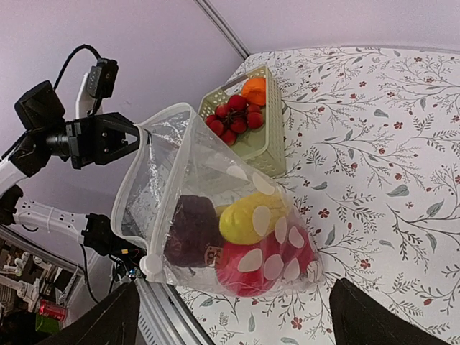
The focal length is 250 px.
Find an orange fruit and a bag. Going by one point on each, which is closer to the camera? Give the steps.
Orange fruit: pixel (254, 89), depth ≈ 55.2 cm
Bag: pixel (238, 255), depth ≈ 21.1 cm
Depths: 21.1 < 55.2
Closer: bag
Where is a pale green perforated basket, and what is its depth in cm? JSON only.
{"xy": [257, 152], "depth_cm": 39.4}
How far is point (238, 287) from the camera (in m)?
0.222
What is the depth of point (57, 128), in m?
0.309
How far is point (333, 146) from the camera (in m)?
0.411
